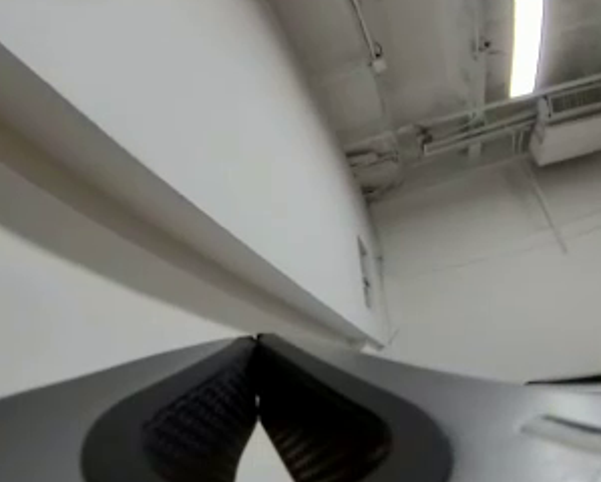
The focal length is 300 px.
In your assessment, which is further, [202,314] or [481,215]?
[481,215]

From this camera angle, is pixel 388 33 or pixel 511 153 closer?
pixel 388 33

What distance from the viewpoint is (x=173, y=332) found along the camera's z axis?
0.669 m

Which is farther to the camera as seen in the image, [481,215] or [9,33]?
[481,215]

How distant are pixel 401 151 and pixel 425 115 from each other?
1.328ft

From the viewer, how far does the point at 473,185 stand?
3.066 metres

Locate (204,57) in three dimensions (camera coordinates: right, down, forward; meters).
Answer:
(-0.246, -0.490, 0.682)

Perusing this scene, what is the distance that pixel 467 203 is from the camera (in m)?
3.027

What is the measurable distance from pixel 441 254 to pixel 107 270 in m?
2.983

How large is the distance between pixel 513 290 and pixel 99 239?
3.120m

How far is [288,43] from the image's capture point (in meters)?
1.655

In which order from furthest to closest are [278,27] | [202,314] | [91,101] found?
[278,27] → [202,314] → [91,101]

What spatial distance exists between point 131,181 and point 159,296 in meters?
0.288

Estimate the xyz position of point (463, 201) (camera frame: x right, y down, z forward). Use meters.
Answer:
(1.698, -0.363, 3.041)

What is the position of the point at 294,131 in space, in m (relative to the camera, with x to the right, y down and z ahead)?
(-0.018, -0.496, 1.319)

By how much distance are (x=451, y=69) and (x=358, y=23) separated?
3.607ft

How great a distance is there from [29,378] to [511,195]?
3658 millimetres

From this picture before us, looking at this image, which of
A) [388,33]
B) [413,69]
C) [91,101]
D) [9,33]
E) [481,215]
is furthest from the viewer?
[481,215]

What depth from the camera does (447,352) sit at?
2570mm

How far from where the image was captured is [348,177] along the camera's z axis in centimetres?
254.1

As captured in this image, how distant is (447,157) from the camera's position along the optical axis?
3217 mm

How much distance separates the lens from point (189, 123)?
0.585 meters

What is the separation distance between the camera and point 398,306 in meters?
2.878
